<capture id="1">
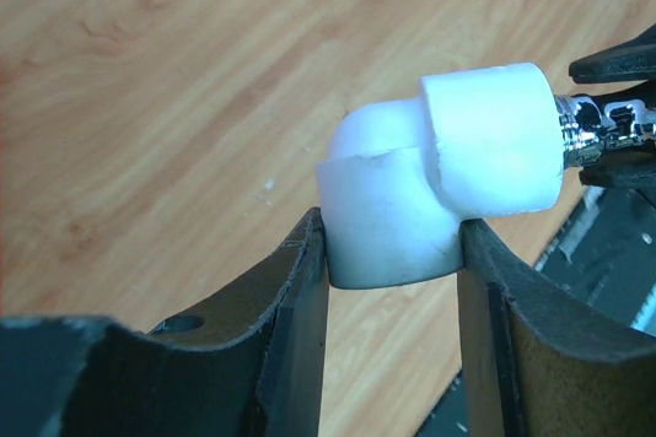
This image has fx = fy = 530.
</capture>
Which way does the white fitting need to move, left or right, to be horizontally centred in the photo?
left
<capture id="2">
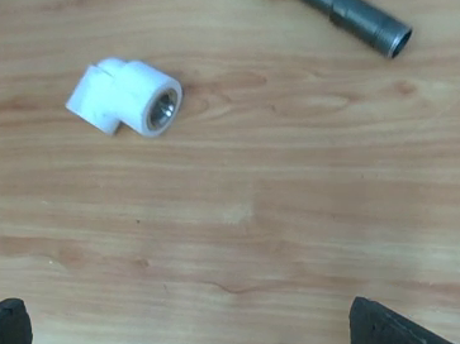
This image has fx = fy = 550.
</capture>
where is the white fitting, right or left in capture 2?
left
